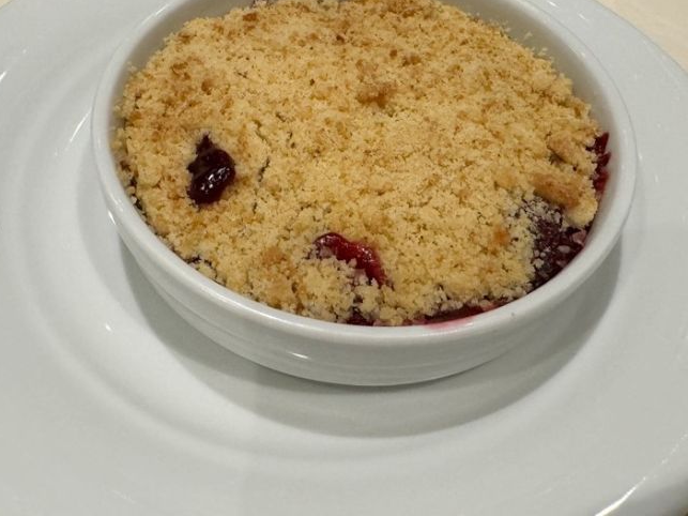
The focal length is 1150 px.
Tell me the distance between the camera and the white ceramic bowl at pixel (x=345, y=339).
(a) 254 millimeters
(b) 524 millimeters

(a) 254 millimeters

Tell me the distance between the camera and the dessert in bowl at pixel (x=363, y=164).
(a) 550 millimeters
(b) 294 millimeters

(b) 294 millimeters

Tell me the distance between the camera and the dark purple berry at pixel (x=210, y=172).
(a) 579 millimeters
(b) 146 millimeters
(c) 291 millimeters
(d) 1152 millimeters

(c) 291 millimeters

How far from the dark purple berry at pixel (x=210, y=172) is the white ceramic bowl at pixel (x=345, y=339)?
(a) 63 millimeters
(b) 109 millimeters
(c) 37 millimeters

(a) 63 millimeters

